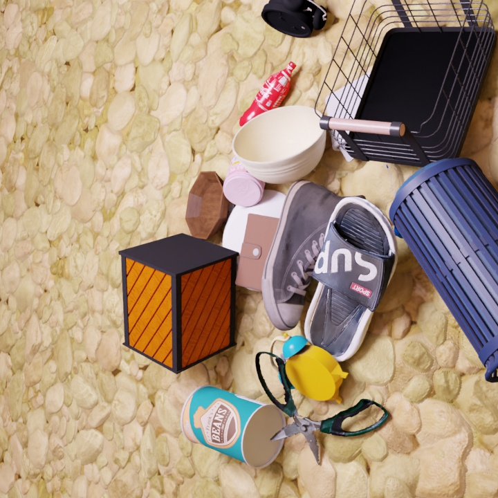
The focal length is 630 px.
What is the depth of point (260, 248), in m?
1.016
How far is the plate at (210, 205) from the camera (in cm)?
116.0
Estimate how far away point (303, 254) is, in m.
0.910
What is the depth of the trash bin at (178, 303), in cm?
107.2
